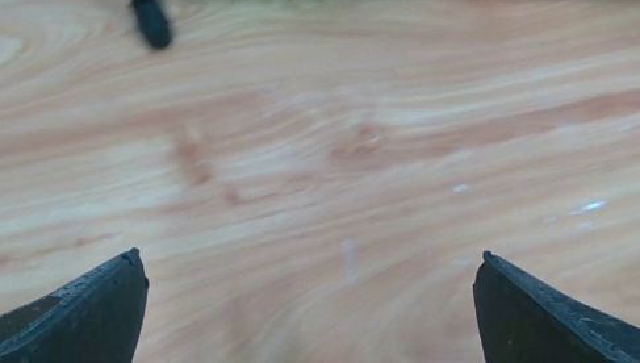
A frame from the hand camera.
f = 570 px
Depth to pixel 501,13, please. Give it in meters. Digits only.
0.344
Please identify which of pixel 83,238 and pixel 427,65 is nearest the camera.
pixel 83,238
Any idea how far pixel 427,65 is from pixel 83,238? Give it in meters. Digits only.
0.206
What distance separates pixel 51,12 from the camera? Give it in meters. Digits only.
0.328
